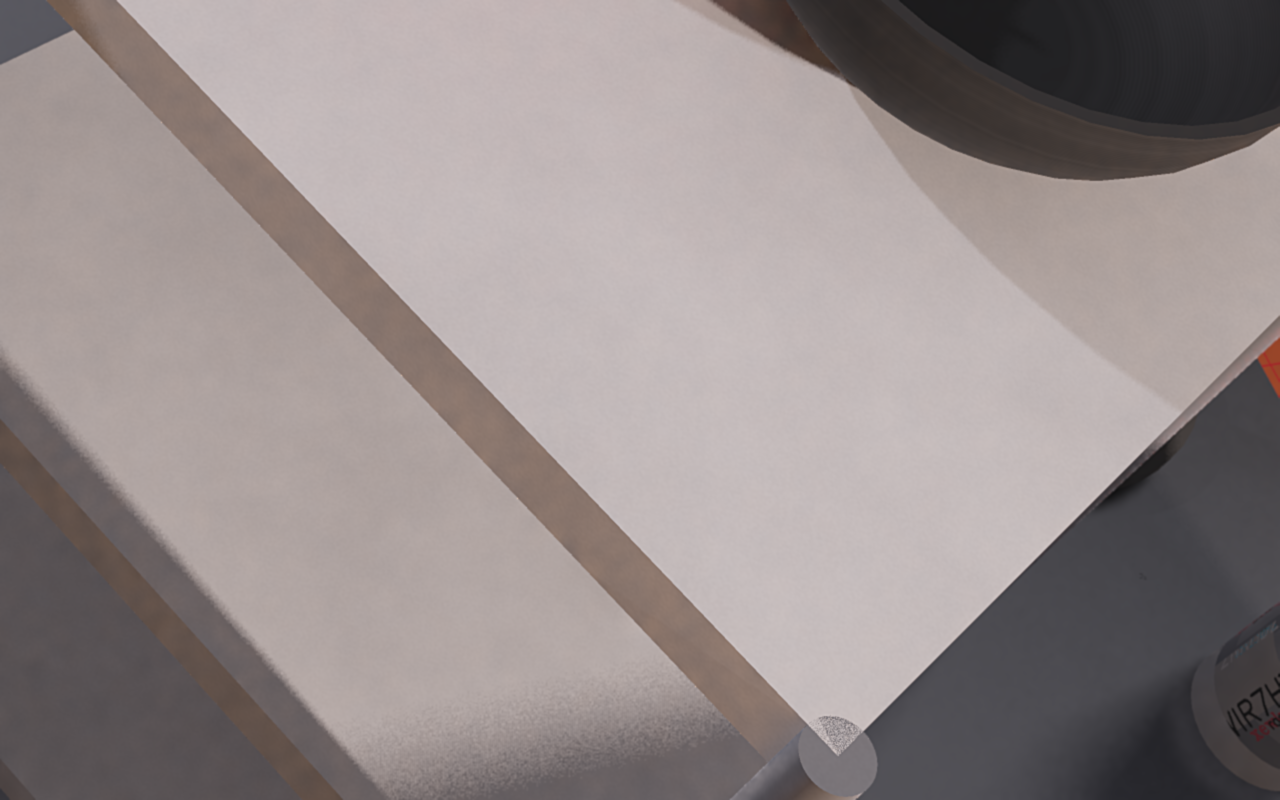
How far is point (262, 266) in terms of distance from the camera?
1.736 feet

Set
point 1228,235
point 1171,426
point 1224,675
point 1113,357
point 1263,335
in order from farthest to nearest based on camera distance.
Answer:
1. point 1224,675
2. point 1171,426
3. point 1263,335
4. point 1228,235
5. point 1113,357

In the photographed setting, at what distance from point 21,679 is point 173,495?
0.148m

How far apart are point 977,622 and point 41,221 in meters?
0.377

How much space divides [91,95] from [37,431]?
9.9 centimetres

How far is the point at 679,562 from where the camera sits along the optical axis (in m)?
0.348

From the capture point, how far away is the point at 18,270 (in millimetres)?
504

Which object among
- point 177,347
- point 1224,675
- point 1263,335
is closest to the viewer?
point 177,347

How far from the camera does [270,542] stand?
490 millimetres

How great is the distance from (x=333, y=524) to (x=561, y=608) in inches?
2.25

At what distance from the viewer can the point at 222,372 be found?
0.509 meters

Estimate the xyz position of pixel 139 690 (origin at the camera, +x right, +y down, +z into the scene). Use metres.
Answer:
(-0.143, 0.083, 0.617)

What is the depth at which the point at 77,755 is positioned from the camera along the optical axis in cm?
60.0

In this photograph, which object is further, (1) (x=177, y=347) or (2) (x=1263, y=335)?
(2) (x=1263, y=335)

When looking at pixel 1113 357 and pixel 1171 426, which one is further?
pixel 1171 426

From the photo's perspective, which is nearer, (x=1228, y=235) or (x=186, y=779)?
(x=1228, y=235)

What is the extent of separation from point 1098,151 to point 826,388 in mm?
63

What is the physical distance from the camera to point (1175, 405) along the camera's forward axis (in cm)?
40.7

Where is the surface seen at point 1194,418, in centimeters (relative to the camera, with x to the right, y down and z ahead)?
(21.3, 0.7, 82.8)

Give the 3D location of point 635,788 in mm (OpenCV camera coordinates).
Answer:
(-1, 88, 490)

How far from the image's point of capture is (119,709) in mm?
612

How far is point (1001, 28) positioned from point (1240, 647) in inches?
14.87

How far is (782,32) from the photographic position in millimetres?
422
